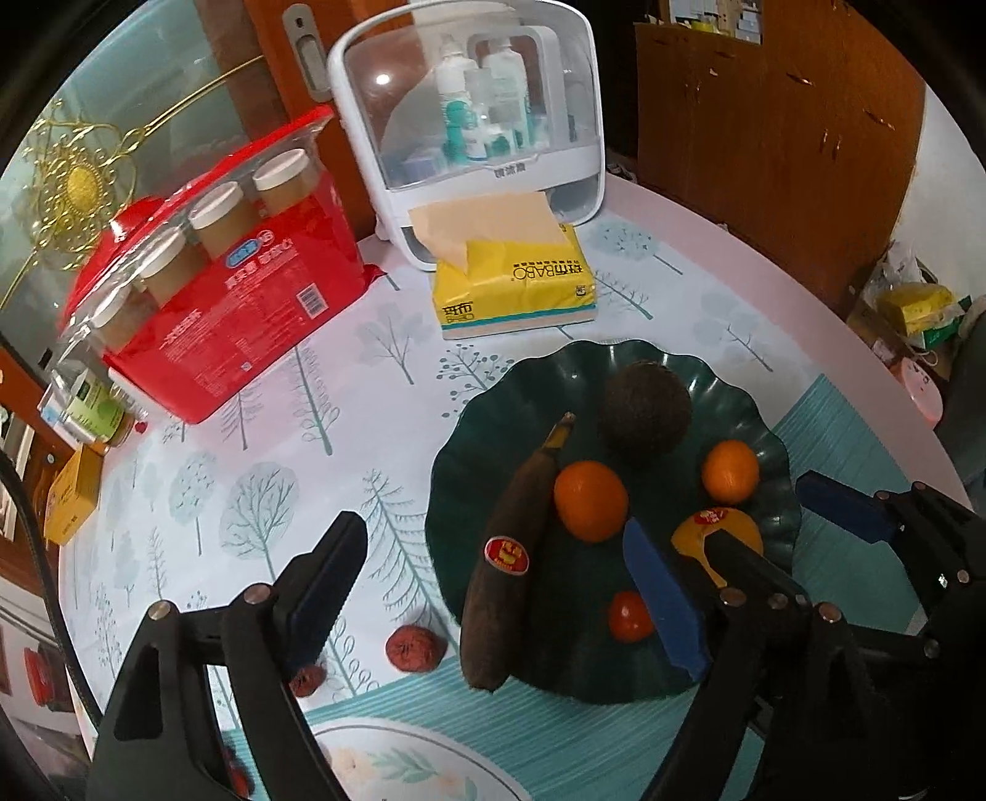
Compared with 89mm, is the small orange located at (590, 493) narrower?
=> yes
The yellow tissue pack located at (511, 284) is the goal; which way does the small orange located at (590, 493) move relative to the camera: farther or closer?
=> farther
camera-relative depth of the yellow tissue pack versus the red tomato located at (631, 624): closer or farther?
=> farther
